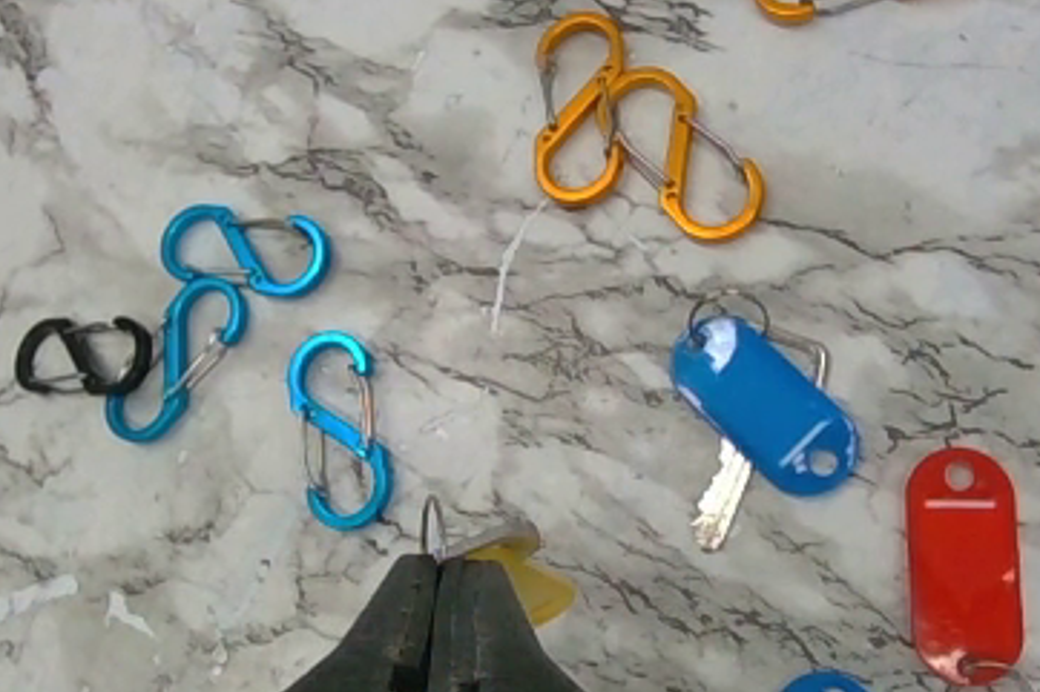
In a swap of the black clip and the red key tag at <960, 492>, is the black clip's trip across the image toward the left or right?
right

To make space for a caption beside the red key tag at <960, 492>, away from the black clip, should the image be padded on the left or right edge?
right

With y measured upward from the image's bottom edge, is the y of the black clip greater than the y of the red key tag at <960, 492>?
yes

